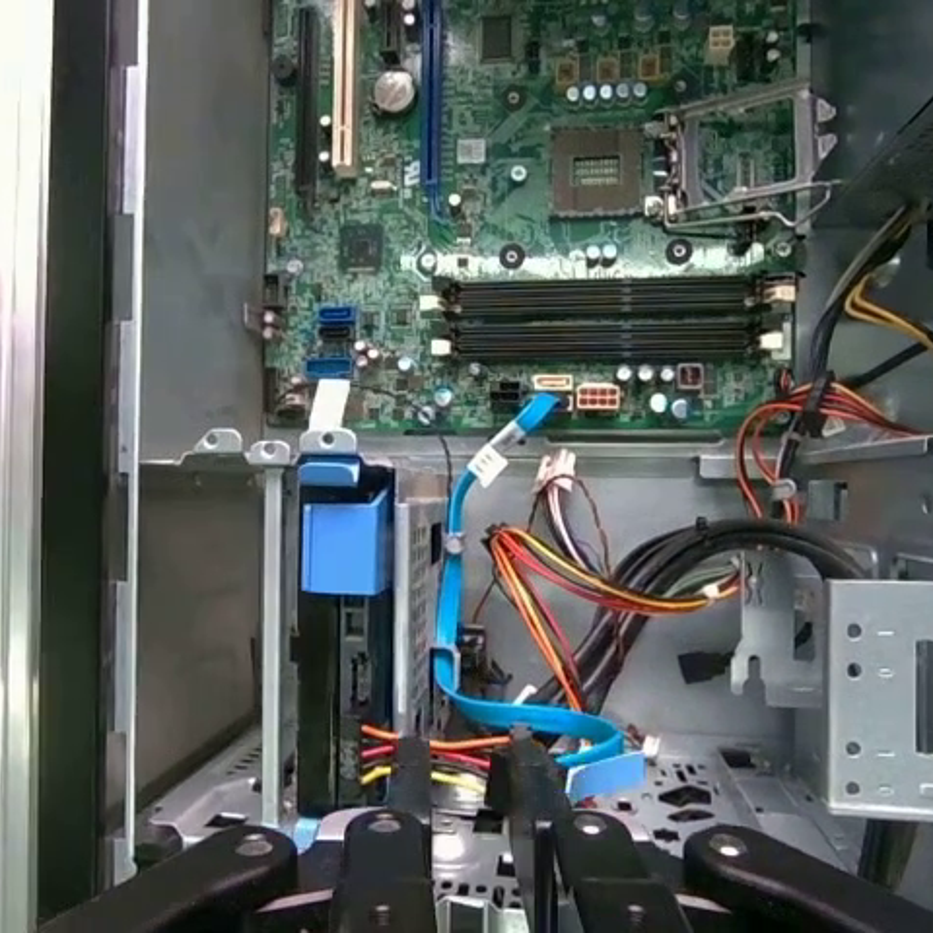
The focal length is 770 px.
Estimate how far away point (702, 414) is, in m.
0.35
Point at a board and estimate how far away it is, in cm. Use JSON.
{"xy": [366, 247], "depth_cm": 37.1}
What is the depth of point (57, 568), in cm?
22.4
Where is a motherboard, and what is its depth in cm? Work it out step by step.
Position in the image: (535, 195)
Edges: (269, 213), (794, 217)
Span in the image = sqrt((794 - 269)^2 + (217 - 213)^2) = 525 px
Physical span: about 24.1 cm
Distance = focal length * physical span / span in the image = 770 * 24.1 / 525 = 35.3 cm
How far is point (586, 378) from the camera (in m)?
0.35
